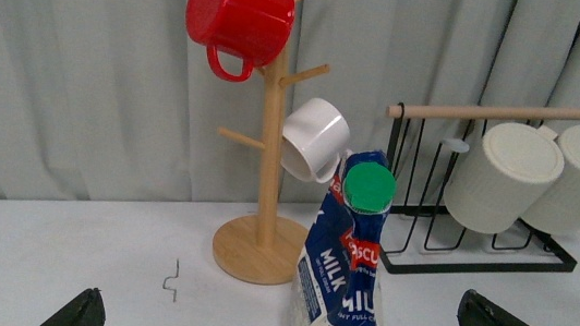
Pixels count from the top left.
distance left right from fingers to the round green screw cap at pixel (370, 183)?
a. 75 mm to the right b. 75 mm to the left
a.
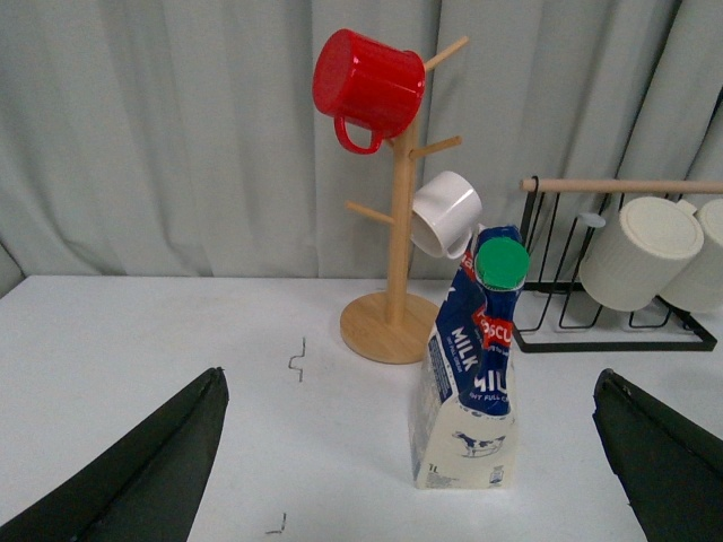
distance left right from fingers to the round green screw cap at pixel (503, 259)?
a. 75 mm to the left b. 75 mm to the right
b.
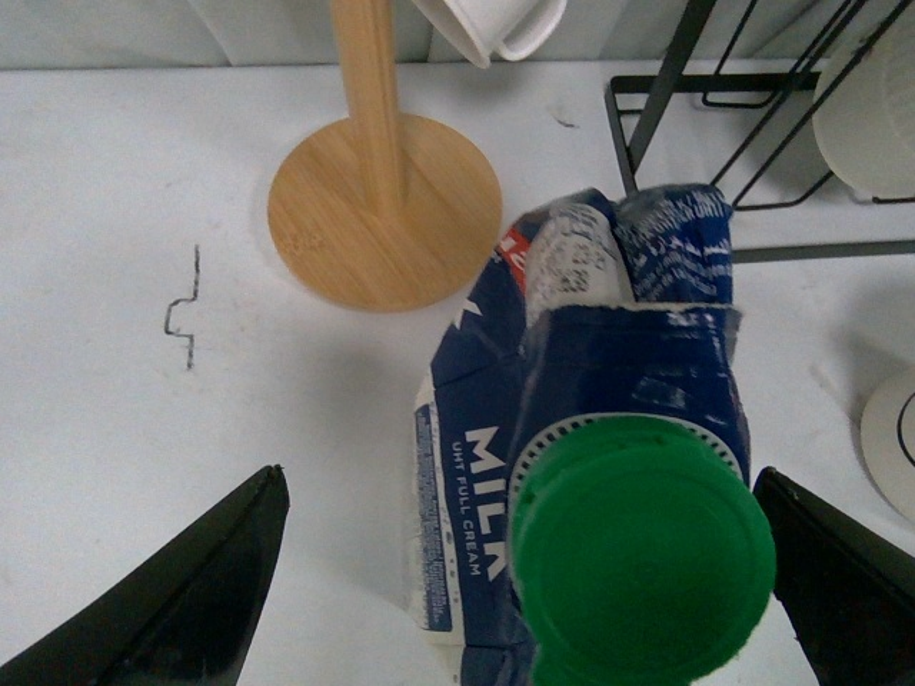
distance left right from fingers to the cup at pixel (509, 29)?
11 mm to the right
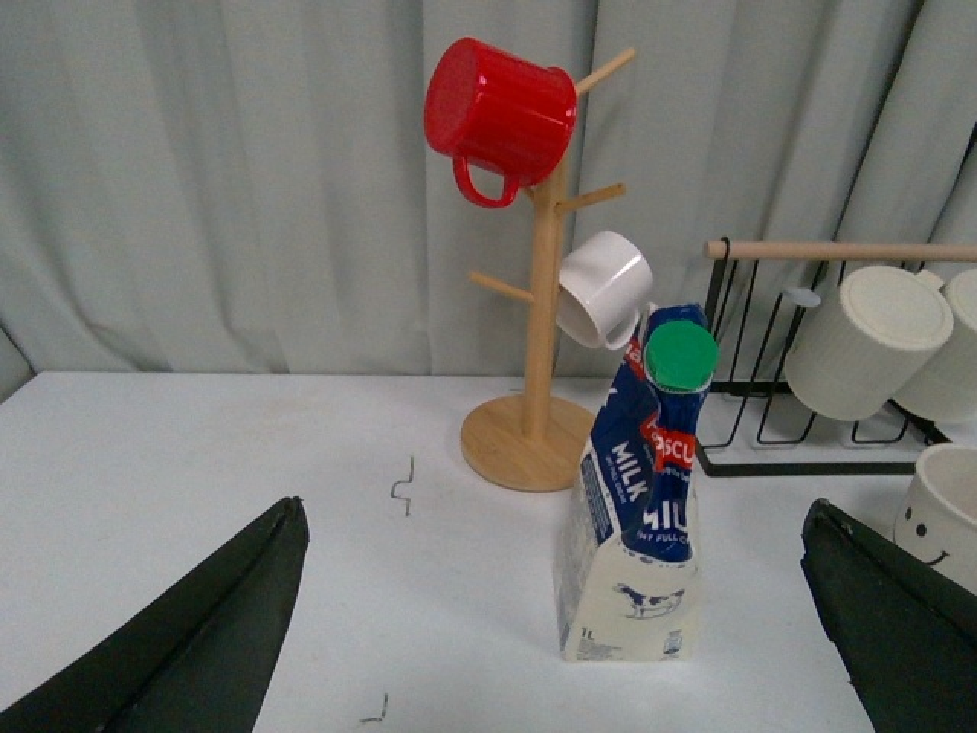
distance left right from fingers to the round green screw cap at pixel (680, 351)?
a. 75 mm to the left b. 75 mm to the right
b.
